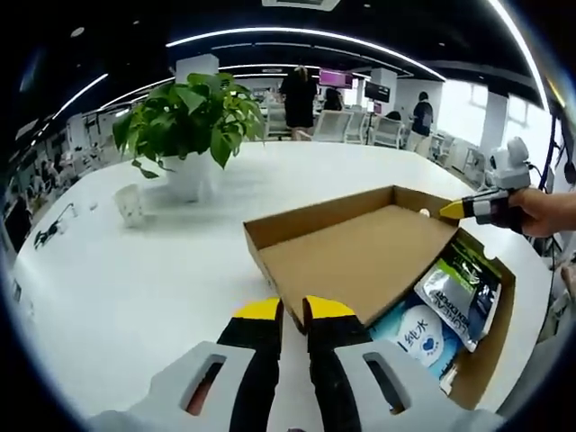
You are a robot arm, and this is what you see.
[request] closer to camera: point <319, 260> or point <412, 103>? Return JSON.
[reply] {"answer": "point <319, 260>"}
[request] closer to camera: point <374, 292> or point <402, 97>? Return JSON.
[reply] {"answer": "point <374, 292>"}
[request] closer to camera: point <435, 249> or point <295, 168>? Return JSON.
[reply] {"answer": "point <435, 249>"}
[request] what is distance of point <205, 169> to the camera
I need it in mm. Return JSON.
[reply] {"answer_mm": 389}
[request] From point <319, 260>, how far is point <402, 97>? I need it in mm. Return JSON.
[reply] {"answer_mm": 7428}
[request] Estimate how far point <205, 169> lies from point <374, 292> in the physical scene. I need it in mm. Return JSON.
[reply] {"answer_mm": 401}
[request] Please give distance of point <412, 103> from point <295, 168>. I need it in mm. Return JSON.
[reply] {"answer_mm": 6683}
